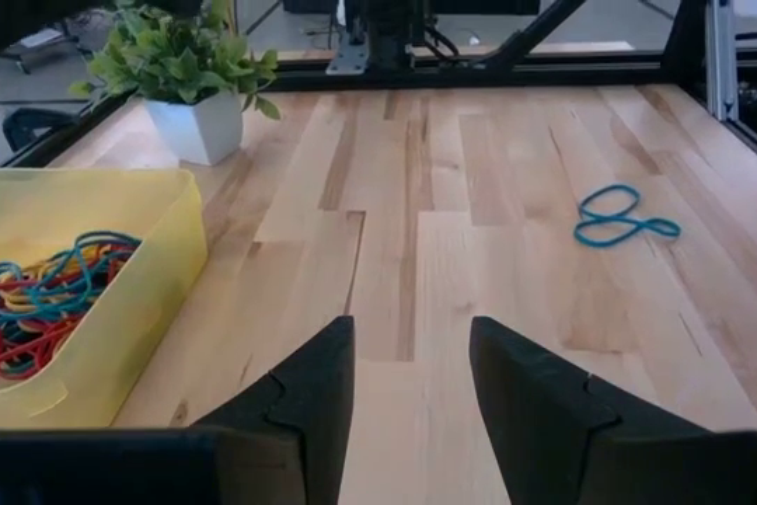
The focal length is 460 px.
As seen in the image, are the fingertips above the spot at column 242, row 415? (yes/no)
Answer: Yes.
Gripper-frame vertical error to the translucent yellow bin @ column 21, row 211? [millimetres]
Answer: Down 33 millimetres.
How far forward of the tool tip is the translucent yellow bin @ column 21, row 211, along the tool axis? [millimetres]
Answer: 254 millimetres.
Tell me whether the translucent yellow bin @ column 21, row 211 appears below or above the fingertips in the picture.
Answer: Above.
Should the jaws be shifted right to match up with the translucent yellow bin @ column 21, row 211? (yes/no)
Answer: no
